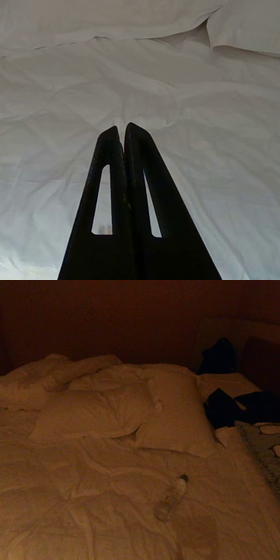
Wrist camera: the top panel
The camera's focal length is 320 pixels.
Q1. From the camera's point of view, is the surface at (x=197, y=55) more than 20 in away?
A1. yes

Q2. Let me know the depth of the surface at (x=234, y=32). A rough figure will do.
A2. Somewhere near 33 in.

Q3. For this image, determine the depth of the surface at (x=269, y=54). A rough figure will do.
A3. The camera is 35 in from the surface at (x=269, y=54).

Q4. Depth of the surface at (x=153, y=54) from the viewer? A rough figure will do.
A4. Roughly 35 in.

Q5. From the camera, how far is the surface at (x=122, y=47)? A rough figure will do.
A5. 36 in from the camera.

